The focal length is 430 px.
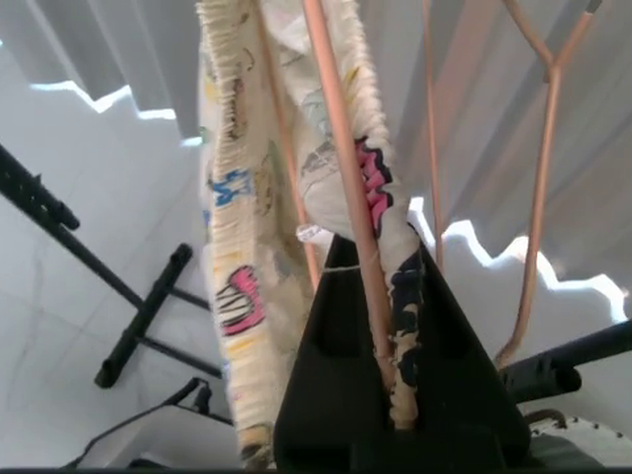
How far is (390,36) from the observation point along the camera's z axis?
83.7 cm

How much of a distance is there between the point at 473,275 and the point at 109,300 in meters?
0.98

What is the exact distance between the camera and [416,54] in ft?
2.77

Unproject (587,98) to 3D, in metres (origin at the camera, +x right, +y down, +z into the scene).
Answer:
(0.499, -0.255, 0.755)

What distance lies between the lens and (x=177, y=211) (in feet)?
4.11

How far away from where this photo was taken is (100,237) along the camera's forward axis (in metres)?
1.22

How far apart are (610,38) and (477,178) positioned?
436mm

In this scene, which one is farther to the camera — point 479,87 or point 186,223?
point 186,223

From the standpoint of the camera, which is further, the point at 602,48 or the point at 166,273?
the point at 166,273

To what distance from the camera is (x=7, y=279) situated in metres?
1.16

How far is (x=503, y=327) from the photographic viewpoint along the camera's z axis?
112.7 centimetres

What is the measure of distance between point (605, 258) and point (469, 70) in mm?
699

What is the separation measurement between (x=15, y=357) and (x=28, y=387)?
0.09 metres

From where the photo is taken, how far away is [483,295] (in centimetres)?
116.2

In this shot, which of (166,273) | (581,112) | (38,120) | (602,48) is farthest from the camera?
(38,120)

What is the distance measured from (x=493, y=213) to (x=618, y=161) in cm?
34.4

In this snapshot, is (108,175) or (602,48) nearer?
(602,48)

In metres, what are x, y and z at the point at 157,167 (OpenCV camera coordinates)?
(-0.475, -0.209, 1.311)

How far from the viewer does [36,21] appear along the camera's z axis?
4.219ft

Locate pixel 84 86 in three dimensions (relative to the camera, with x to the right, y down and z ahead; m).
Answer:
(-0.726, -0.476, 1.376)

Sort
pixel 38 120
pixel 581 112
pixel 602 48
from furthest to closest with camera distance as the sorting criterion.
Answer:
pixel 38 120 → pixel 581 112 → pixel 602 48

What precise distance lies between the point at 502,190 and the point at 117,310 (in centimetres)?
103.1

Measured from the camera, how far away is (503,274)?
46.70 inches
